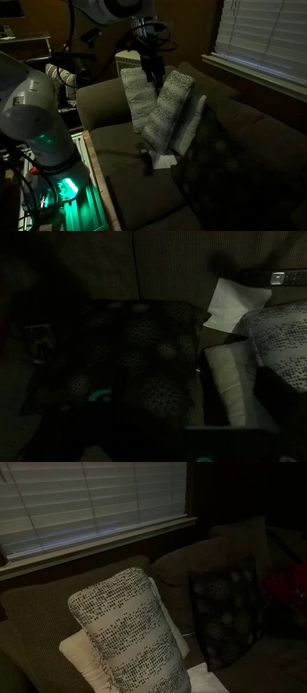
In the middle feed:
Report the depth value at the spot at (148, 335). The spot at (148, 335) appears at a camera distance of 24.5 in.
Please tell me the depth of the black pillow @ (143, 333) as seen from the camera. Looking through the camera, the black pillow @ (143, 333) is about 24.6 in away.
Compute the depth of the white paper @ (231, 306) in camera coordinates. The distance between the lens and the white paper @ (231, 306) is 29.0 in.
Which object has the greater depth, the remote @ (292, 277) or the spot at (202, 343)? In this photo, of the remote @ (292, 277) and the spot at (202, 343), the more distant one is the spot at (202, 343).
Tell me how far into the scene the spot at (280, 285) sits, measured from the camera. The spot at (280, 285) sits 27.0 in from the camera.
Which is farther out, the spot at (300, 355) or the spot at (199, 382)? Of the spot at (300, 355) and the spot at (199, 382), the more distant from the viewpoint is the spot at (199, 382).
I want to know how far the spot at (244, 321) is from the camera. Along the camera's viewing axis, the spot at (244, 321) is 28.2 in out.
